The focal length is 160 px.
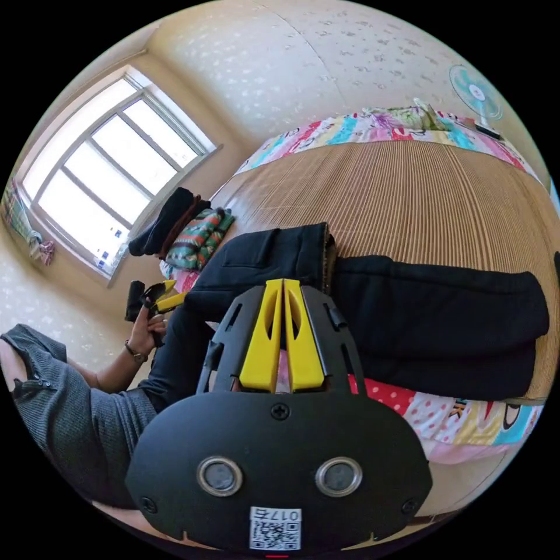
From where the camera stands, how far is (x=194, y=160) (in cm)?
124.2

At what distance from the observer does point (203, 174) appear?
1.243m

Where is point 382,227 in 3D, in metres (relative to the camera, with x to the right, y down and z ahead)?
(0.186, -0.106, 0.250)

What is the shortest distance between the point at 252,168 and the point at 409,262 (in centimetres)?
101.9

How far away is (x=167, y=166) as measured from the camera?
109.3 centimetres

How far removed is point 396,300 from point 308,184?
1.389 feet

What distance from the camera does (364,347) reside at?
0.174 metres

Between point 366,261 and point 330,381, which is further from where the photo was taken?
point 366,261

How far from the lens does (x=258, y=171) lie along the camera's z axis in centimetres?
75.3

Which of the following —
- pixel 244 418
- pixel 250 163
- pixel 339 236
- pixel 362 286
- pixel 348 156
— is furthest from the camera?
pixel 250 163

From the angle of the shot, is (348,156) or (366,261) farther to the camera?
(348,156)

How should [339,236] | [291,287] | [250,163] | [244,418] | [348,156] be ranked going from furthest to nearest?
[250,163] → [348,156] → [339,236] → [291,287] → [244,418]

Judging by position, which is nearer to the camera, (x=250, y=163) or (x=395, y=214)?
(x=395, y=214)

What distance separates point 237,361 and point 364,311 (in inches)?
6.89

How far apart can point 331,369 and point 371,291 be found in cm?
16.3

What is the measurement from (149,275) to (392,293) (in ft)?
5.526

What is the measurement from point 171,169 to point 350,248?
71.34 inches

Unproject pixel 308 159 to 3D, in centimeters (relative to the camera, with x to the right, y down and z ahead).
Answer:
(11.5, -51.3, 53.7)

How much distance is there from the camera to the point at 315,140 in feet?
2.081

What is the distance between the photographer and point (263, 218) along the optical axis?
1.512 ft

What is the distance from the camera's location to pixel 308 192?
1.364 ft

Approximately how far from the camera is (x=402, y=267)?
185 mm

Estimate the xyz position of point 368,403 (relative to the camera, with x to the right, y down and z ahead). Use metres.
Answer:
(0.032, 0.042, 0.044)
